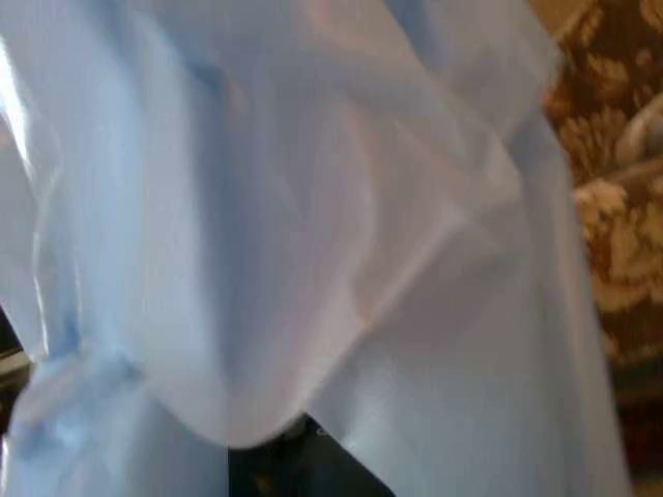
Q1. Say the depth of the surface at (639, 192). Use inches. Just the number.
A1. 22.8

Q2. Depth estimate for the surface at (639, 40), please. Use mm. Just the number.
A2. 1074

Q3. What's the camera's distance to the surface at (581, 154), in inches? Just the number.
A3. 42.0

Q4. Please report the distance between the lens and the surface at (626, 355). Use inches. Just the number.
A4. 21.5

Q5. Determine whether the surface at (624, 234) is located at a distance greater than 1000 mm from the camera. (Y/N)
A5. N

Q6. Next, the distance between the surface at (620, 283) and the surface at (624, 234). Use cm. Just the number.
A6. 6.2

